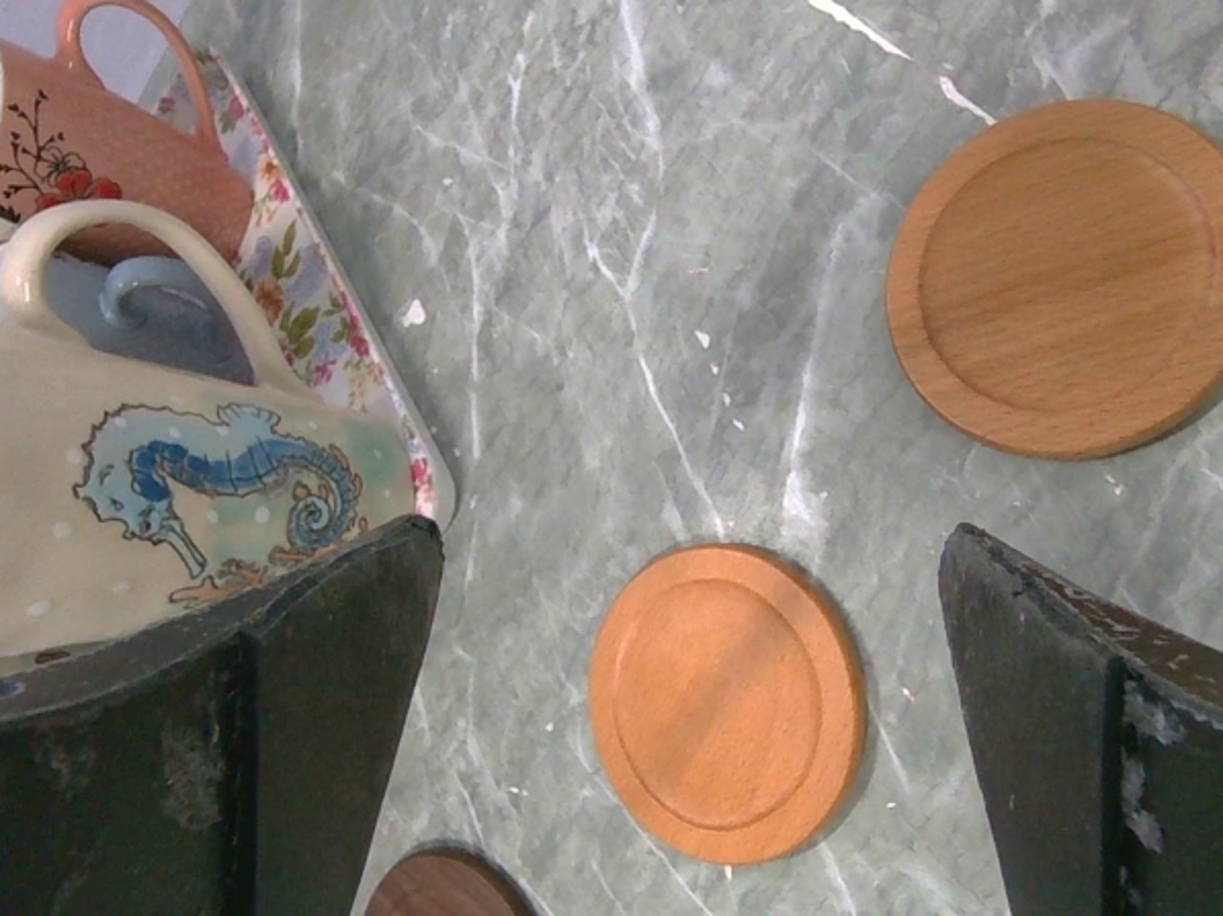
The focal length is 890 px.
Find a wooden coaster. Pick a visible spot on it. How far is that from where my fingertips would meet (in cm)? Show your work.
Where the fingertips would meet: at (684, 534), depth ~ 14.9 cm
Wooden coaster: at (1076, 279), depth ~ 21.7 cm
Forward = object depth - fingertip depth = 21.7 - 14.9 = 6.8 cm
Right of the fingertips ~ 9.4 cm
Down from the fingertips ~ -5.4 cm
Straight-line distance = sqrt(forward**2 + right**2 + down**2) = sqrt(6.8**2 + 9.4**2 + (-5.4)**2) = 12.8 cm
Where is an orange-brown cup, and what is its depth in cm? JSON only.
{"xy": [31, 142], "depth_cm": 32.1}
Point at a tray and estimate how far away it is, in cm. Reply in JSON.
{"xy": [285, 265], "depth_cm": 39.0}
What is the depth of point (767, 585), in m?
0.25
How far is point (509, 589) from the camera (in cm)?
30.8
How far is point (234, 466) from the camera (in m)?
0.27
